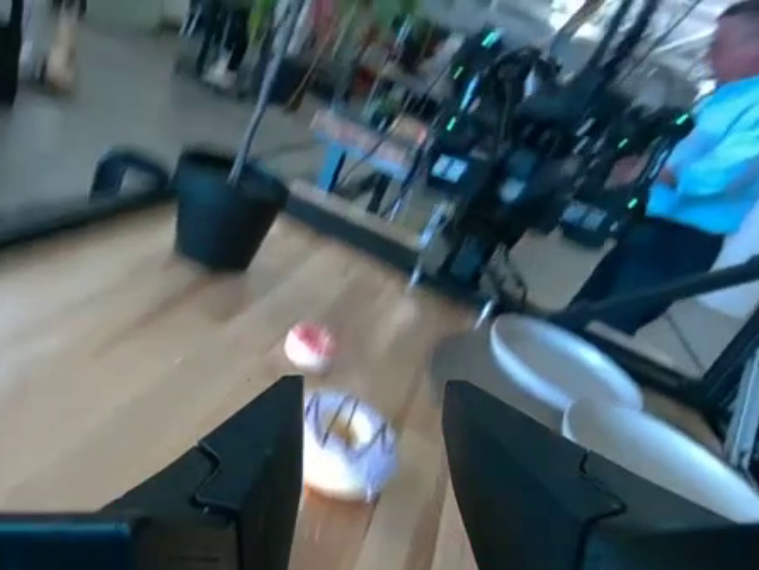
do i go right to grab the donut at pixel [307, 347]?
Nope

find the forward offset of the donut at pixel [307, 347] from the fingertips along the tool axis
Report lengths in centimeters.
Around 36.6 cm

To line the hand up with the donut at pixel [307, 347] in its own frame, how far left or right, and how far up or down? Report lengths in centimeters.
3.8 cm to the left, 14.8 cm down

